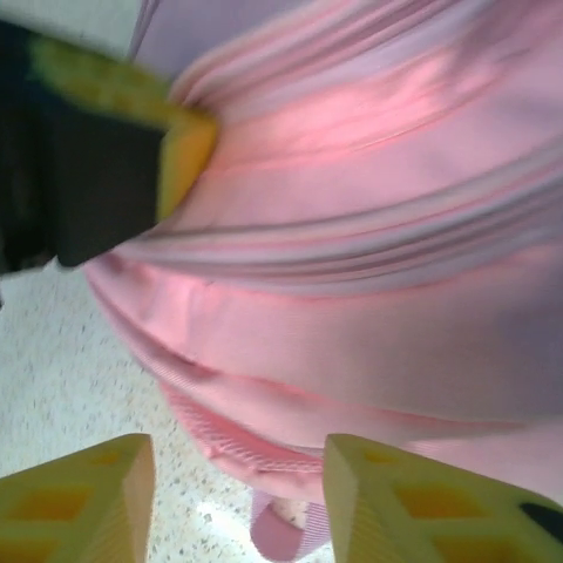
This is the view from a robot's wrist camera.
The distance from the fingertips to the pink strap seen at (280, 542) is 17.8 cm.
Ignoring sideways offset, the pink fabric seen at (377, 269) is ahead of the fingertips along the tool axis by 5.1 cm.
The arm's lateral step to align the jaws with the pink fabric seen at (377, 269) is 3.9 cm right.
